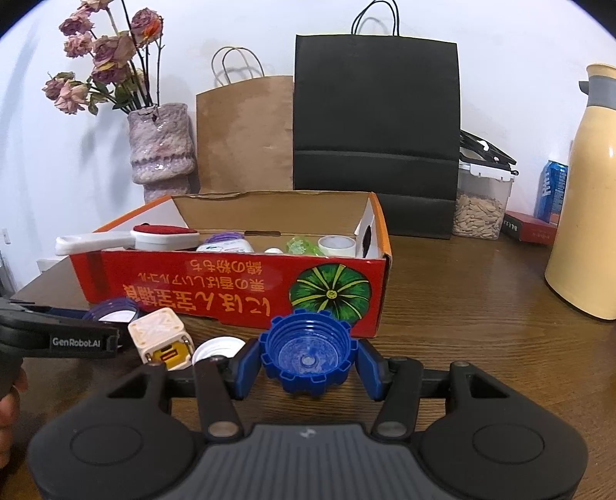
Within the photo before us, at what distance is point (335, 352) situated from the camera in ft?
0.461

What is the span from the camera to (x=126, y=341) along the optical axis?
0.179m

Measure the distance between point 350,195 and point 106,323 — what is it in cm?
33.6

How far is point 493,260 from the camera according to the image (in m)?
0.349

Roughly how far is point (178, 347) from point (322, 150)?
1.135 feet

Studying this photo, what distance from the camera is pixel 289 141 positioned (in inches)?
17.35

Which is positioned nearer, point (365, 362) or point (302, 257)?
point (365, 362)

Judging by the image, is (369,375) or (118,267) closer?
(369,375)

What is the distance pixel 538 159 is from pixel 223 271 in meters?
0.637

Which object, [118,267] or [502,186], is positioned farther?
[502,186]

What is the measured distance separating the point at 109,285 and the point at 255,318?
0.532ft

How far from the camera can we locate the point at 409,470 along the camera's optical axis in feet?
0.139

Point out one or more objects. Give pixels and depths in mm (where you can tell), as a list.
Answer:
- wooden table (462, 300): 266 mm
- black bag (377, 130): 373 mm
- brown paper bag (246, 130): 444 mm
- cream thermos (589, 200)
- blue can (553, 189)
- seed jar (481, 200): 394 mm

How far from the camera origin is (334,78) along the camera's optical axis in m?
0.349

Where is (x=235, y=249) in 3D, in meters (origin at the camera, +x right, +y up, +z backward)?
(-0.072, 0.028, -0.273)

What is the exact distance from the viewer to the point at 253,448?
5.0cm

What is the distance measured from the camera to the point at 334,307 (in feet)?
0.690

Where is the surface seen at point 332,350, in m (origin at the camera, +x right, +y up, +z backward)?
(0.012, -0.037, -0.142)
